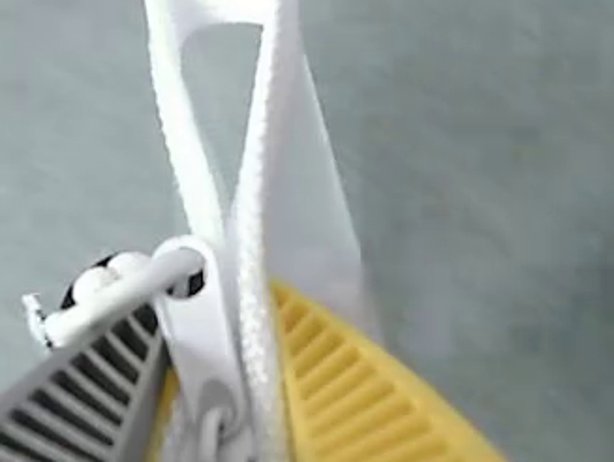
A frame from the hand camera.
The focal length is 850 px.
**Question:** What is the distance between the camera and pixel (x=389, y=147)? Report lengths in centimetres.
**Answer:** 37

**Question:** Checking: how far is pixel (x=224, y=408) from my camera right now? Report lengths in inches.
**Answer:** 5

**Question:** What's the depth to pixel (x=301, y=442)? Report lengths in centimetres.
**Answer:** 12

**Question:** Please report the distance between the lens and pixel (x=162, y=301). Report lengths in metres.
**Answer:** 0.14

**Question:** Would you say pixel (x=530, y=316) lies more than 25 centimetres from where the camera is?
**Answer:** yes

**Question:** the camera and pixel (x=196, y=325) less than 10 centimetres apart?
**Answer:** no

